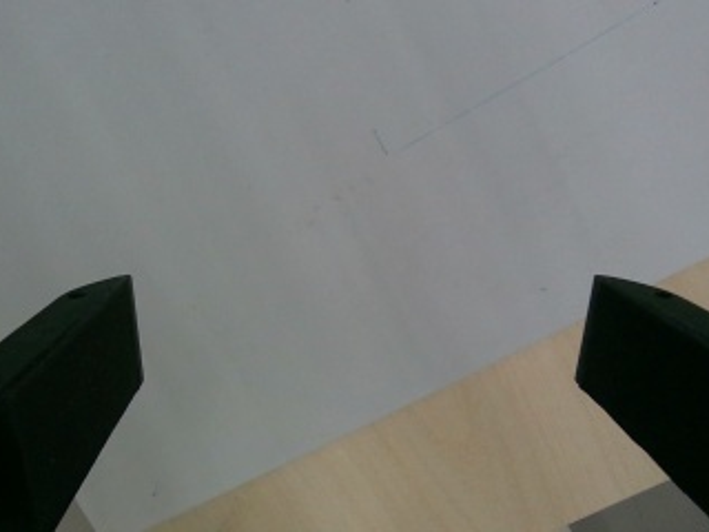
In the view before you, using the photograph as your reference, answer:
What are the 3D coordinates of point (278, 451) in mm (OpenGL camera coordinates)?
(-47, -114, -291)

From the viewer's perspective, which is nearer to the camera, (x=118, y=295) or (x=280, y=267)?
(x=118, y=295)

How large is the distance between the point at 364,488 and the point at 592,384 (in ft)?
0.809

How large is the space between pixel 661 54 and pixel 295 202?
0.216 meters

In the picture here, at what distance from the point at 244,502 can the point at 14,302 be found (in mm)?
193

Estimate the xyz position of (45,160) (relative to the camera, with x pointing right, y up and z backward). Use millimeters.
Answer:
(-184, 63, -270)

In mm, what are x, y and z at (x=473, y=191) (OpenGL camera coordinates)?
(67, 42, -281)

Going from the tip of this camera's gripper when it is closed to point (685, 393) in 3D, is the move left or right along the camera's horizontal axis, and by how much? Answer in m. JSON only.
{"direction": "right", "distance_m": 0.052}

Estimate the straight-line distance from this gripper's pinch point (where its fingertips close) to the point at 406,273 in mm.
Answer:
174

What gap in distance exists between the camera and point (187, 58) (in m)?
0.267

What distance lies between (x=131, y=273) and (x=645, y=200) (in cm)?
30.0

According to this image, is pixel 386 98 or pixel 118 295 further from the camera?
pixel 386 98

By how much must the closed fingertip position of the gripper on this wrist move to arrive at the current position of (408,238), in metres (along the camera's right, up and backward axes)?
(0.032, 0.025, -0.170)

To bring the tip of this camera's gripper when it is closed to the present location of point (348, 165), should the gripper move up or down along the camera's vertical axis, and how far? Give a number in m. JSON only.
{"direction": "up", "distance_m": 0.066}

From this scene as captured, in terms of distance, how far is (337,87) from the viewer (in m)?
0.272

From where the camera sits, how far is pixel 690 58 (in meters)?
0.278

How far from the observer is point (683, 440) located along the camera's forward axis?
0.261 feet

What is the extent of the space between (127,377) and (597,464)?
31.8 centimetres

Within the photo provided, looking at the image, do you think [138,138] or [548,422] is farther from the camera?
[548,422]

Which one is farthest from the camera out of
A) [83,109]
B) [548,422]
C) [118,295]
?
[548,422]

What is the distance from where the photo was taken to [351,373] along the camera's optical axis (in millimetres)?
289

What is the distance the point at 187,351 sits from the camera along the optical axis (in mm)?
284

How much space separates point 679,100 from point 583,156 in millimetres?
58

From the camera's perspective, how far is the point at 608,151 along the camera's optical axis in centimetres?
28.2

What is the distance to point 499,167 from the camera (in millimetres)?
280

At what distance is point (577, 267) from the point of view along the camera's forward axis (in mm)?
288

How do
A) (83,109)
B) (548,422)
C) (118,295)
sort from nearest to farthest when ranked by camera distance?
(118,295)
(83,109)
(548,422)
